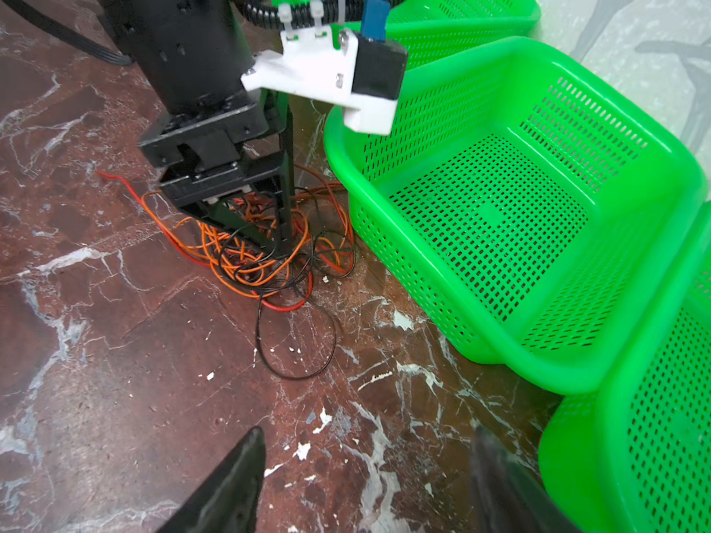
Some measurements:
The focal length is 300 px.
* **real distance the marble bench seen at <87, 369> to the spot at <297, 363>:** 5.5 inches
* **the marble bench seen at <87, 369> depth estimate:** 8.2 inches
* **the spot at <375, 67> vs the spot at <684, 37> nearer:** The spot at <375, 67>
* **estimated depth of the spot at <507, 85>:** 15.5 inches
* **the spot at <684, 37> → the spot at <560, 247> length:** 10.5 inches
